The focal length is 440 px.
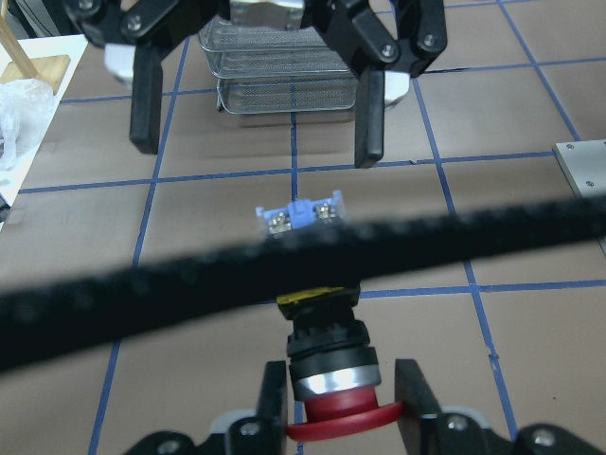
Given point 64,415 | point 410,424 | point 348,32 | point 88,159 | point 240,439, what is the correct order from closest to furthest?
point 240,439 < point 410,424 < point 348,32 < point 64,415 < point 88,159

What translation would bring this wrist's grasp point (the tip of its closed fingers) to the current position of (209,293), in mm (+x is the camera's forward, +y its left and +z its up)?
(26, 53, 30)

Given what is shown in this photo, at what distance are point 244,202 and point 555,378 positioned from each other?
0.487 metres

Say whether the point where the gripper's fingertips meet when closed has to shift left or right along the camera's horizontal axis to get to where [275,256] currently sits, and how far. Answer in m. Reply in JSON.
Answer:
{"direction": "left", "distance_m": 0.023}

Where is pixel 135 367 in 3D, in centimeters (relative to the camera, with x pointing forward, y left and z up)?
(55.8, 21.6, -17.5)

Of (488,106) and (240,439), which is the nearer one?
(240,439)

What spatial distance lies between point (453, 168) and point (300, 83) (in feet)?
1.114

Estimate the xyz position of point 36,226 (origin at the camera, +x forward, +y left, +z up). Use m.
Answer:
(0.705, 0.433, 0.005)

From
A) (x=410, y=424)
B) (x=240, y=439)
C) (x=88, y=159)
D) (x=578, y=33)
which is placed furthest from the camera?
(x=578, y=33)

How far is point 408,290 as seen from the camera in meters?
0.595

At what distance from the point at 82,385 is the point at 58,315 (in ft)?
1.532

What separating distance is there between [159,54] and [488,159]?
0.651m

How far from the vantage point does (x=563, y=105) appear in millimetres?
788

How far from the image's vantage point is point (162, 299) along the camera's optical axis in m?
0.195

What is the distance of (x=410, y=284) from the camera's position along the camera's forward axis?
60.0cm

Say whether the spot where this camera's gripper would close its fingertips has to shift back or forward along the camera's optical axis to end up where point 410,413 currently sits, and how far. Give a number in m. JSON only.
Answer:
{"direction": "back", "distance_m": 0.030}

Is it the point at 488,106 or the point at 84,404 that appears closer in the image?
the point at 84,404

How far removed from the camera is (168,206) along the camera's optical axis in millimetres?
712

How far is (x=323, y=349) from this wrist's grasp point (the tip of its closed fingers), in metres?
0.028

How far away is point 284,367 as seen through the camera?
0.150 m

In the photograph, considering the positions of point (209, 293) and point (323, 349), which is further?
point (209, 293)

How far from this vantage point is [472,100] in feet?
2.663

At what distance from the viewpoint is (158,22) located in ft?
0.570

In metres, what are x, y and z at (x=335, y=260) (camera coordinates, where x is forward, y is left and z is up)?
(0.147, -0.010, -0.010)

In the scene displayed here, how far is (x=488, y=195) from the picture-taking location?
26.80 inches

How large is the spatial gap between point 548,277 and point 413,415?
555mm

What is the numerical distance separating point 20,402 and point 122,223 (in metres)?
0.280
